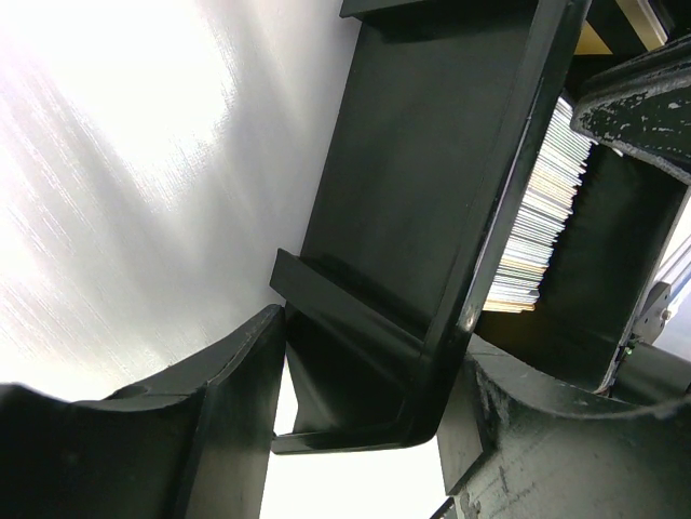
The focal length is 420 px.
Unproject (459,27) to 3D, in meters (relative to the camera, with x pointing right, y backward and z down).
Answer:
(0.026, -0.100, -0.055)

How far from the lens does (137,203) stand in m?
0.116

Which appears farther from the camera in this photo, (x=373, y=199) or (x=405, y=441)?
(x=373, y=199)

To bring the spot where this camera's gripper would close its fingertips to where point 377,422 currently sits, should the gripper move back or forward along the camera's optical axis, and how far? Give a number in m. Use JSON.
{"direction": "back", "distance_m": 0.040}

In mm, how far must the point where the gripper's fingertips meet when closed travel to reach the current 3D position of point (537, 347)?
89

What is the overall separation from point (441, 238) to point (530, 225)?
81 millimetres

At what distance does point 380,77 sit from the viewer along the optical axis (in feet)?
0.404

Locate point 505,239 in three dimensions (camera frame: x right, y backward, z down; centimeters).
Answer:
(3.4, -9.2, -0.5)

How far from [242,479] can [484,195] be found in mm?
82

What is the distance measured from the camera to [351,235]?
12.5 centimetres

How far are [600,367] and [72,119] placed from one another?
0.638ft

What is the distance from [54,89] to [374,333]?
96 millimetres

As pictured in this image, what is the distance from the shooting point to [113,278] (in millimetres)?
118

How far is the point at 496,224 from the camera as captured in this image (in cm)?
8.8

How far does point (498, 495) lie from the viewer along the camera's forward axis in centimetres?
7.4

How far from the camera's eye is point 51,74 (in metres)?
0.096

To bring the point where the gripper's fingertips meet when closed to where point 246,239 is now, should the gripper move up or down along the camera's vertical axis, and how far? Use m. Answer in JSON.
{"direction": "up", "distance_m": 0.026}

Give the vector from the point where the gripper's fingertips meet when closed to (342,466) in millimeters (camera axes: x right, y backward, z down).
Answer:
(-5, -63, 85)

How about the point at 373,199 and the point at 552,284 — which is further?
the point at 552,284

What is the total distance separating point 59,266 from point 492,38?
4.72 inches

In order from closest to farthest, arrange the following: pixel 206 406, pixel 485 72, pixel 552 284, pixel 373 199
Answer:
1. pixel 206 406
2. pixel 485 72
3. pixel 373 199
4. pixel 552 284

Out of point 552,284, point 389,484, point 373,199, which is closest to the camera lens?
point 373,199

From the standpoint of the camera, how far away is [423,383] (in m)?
0.095

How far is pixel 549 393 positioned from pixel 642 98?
9.0 cm

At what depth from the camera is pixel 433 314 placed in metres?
0.097

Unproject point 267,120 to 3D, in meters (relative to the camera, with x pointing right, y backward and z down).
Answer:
(-0.026, -0.130, -0.043)

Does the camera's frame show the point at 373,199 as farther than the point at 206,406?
Yes
